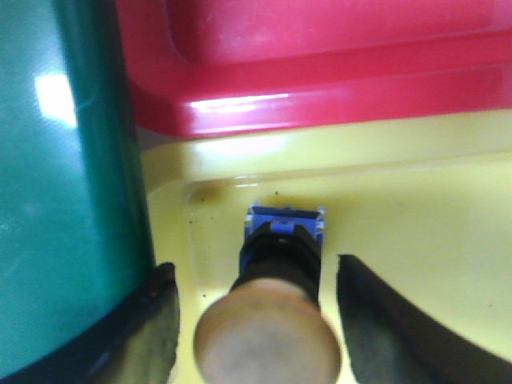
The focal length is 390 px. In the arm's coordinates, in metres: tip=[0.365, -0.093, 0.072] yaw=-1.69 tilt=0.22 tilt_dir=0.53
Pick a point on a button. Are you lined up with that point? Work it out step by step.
Button: at (276, 320)
Spot straight below the gripper: (263, 290)
Offset right in the picture ≈ 0.005 m
Offset up in the picture ≈ 0.002 m
Picture right, in the arm's axes = (cos(yaw), sin(yaw)) = (cos(-1.69), sin(-1.69)) = (-0.119, -0.993)
Picture up, in the arm's axes = (-sin(yaw), cos(yaw)) = (0.993, -0.119)
Move = offset right · picture right + offset up · picture up = 0.005 · (-0.119, -0.993) + 0.002 · (0.993, -0.119) = (0.001, -0.005) m
Target = tip + move = (0.365, -0.093) + (0.001, -0.005) = (0.366, -0.098) m
Distance to move = √(0.001² + (-0.005)²) = 0.005 m
Lined up (within 0.02 m)? 0.005 < 0.02, so yes
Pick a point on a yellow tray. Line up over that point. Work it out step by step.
Yellow tray: at (416, 217)
Spot straight below the gripper: (263, 290)
Offset right in the picture ≈ 0.057 m
Offset up in the picture ≈ 0.006 m
Picture right, in the arm's axes = (cos(yaw), sin(yaw)) = (cos(-1.69), sin(-1.69)) = (-0.119, -0.993)
Picture up, in the arm's axes = (-sin(yaw), cos(yaw)) = (0.993, -0.119)
Move = offset right · picture right + offset up · picture up = 0.057 · (-0.119, -0.993) + 0.006 · (0.993, -0.119) = (-0.001, -0.057) m
Target = tip + move = (0.365, -0.093) + (-0.001, -0.057) = (0.364, -0.150) m
Distance to move = √((-0.001)² + (-0.057)²) = 0.057 m
Already lined up (within 0.02 m)? 0.057 ≥ 0.02, so no
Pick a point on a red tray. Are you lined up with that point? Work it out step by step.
Red tray: at (320, 72)
Spot straight below the gripper: (263, 290)
Offset right in the picture ≈ 0.016 m
Offset up in the picture ≈ 0.064 m
Picture right, in the arm's axes = (cos(yaw), sin(yaw)) = (cos(-1.69), sin(-1.69)) = (-0.119, -0.993)
Picture up, in the arm's axes = (-sin(yaw), cos(yaw)) = (0.993, -0.119)
Move = offset right · picture right + offset up · picture up = 0.016 · (-0.119, -0.993) + 0.064 · (0.993, -0.119) = (0.062, -0.024) m
Target = tip + move = (0.365, -0.093) + (0.062, -0.024) = (0.427, -0.117) m
Distance to move = √(0.062² + (-0.024)²) = 0.066 m
Lined up (within 0.02 m)? 0.066 ≥ 0.02, so no
